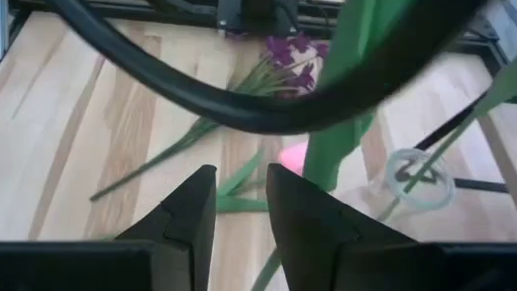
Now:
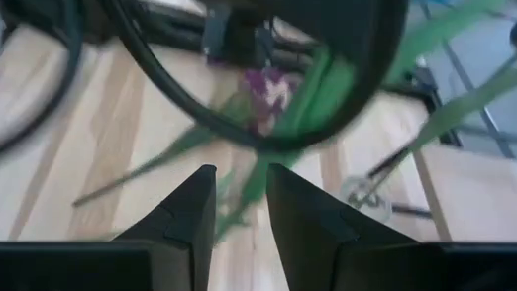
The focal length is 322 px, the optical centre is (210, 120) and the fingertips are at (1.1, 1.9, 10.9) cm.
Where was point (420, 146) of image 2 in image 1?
[487, 110]
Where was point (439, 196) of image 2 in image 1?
out of view
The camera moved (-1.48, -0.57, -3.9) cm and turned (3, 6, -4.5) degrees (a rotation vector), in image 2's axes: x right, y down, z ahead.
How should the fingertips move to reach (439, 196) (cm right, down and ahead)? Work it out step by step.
Same point in image 1: out of view, so can't triangulate
Depth by eye: about 28.4 cm
Right of the camera: about 20.4 cm
Down from the camera: about 6.8 cm
Offset = (right, down, depth) - fingertips = (20.4, 6.8, 28.4) - (1.1, 1.9, 10.9) = (19.3, 4.9, 17.5) cm
Between the fingers? no
